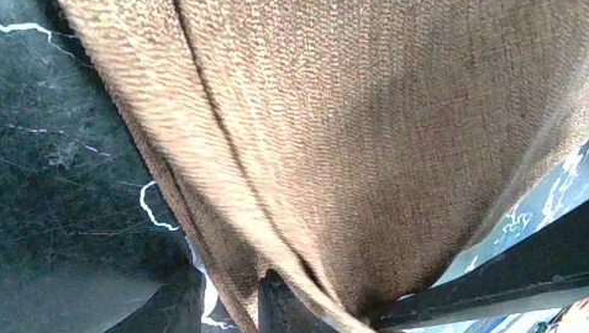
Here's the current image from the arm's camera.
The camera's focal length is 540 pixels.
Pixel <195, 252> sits 13.9 centimeters from the camera.
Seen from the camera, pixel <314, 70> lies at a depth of 12.4 centimeters.
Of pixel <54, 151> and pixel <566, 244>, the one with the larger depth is pixel <566, 244>.
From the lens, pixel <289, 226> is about 14.7 centimeters away.
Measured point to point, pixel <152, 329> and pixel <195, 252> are 4.9 centimeters apart.
